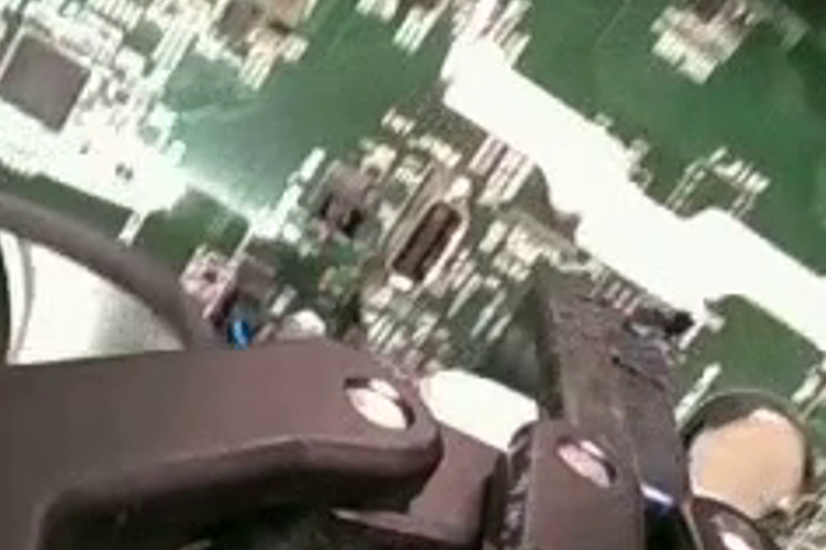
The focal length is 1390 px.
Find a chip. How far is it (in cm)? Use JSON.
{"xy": [40, 78], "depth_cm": 20.0}
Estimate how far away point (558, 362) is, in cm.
14.9
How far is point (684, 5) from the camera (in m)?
0.198
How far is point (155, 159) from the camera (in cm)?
20.6
